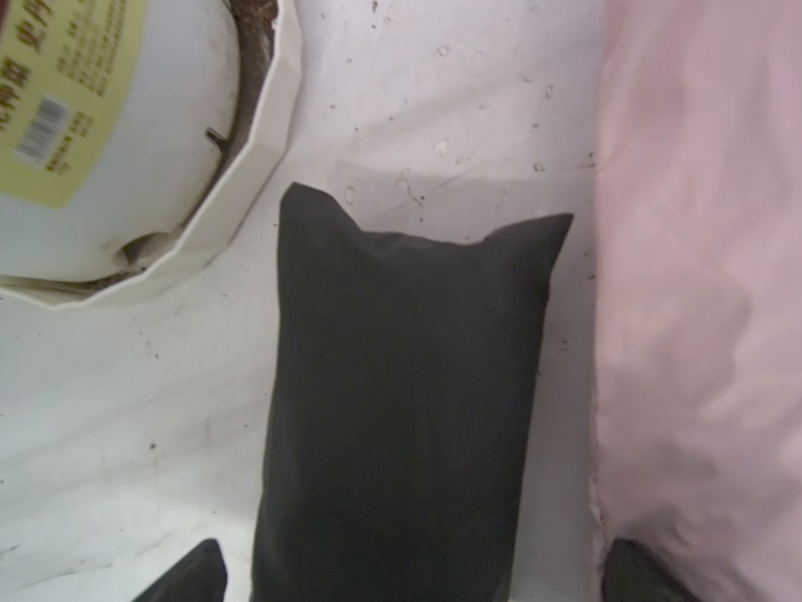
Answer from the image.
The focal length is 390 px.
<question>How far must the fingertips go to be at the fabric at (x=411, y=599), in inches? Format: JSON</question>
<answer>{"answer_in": 0.3}</answer>
